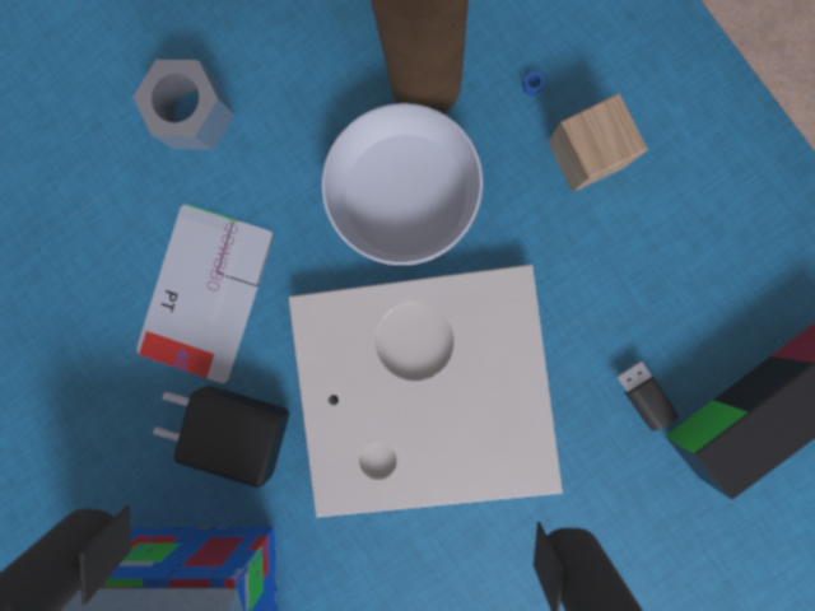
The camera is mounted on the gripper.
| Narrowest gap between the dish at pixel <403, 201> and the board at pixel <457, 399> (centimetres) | 0.9 |
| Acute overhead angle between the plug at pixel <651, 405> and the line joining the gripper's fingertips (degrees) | 54 |
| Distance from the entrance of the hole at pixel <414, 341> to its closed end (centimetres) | 0.6 |
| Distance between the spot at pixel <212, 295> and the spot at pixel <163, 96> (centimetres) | 10.7 |
